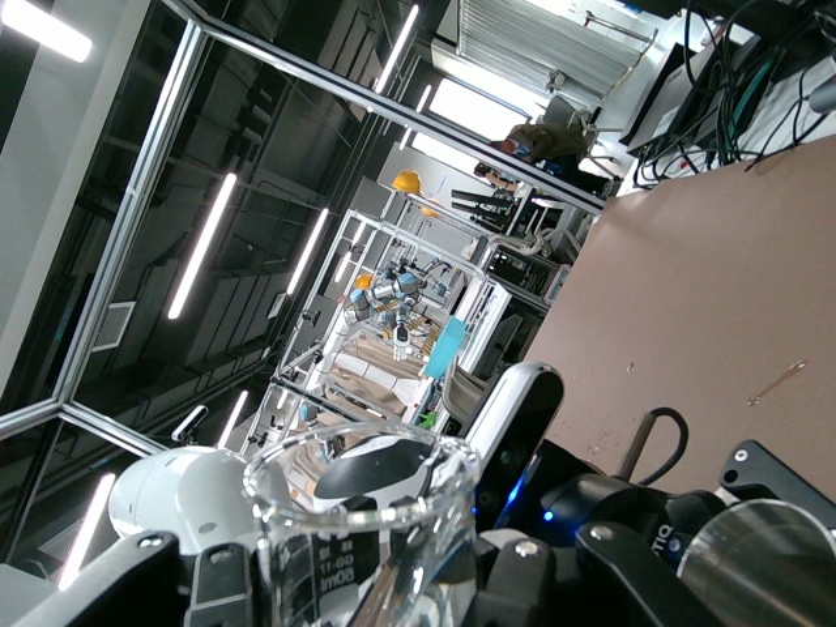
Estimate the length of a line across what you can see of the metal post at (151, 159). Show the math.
Real size ~ 109.0 cm
Endpoints: (61, 402), (200, 28)
Size in pixels = sqrt((200 - 61)**2 + (402 - 28)**2) = 399 px
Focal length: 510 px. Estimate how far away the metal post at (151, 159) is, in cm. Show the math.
Distance = focal length * real size / size in pixels = 510 * 109.0 / 399 = 139.3 cm
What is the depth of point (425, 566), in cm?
9.9
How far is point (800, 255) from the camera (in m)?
0.48
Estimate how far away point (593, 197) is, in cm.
128.1
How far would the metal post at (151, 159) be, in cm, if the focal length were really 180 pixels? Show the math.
Distance = focal length * real size / size in pixels = 180 * 109.0 / 399 = 49.2 cm
